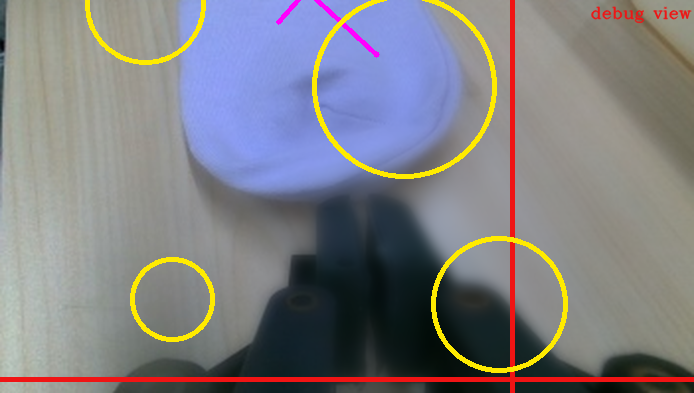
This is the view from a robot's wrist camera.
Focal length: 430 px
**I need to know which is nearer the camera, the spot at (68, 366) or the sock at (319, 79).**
the spot at (68, 366)

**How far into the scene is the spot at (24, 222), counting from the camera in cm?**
12.1 cm

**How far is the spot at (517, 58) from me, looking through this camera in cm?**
14.7 cm

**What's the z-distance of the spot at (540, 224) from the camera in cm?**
11.8 cm

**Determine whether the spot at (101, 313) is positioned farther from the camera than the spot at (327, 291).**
yes

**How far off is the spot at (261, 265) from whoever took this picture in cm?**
11.4 cm

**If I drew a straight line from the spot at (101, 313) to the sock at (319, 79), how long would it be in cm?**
8.8 cm

